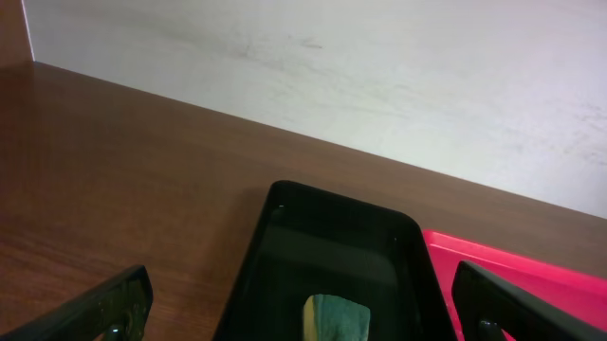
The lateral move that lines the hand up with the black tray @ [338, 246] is 41 mm to the right.
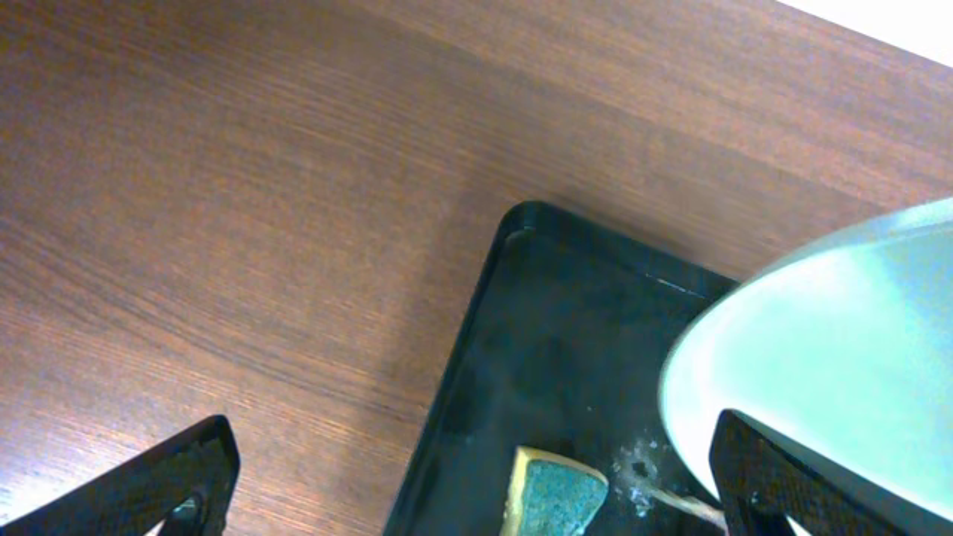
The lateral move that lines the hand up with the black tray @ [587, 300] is 76 mm to the right.
